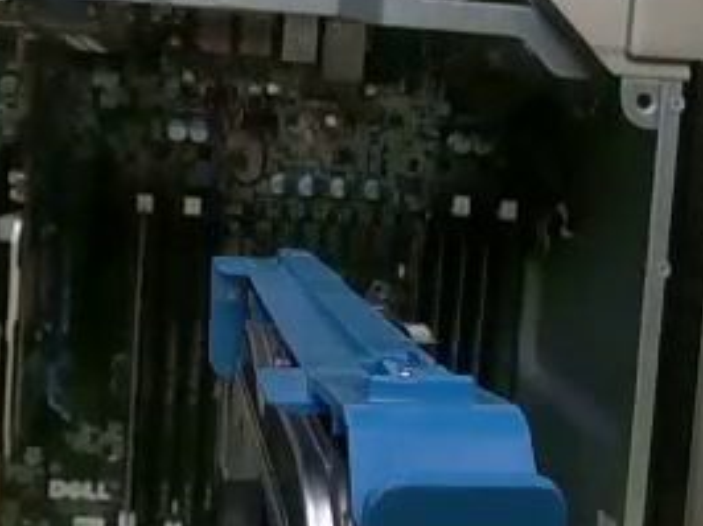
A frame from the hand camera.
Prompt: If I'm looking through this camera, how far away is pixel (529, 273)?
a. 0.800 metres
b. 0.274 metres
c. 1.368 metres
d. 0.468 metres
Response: d.

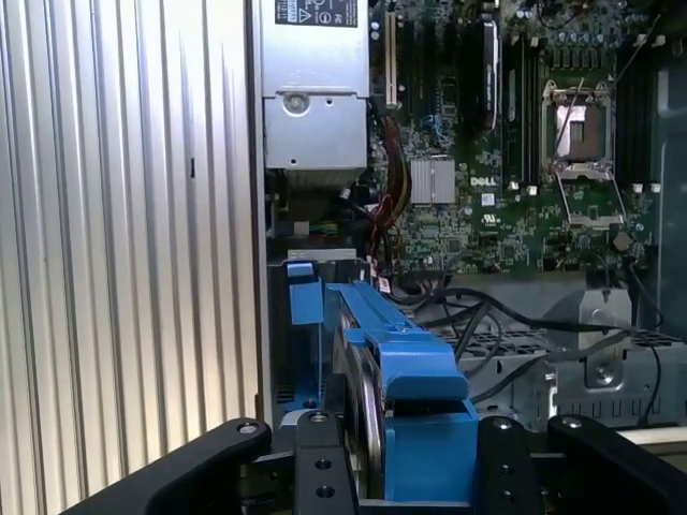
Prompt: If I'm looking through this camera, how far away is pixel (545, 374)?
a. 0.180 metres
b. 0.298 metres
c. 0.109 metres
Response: b.

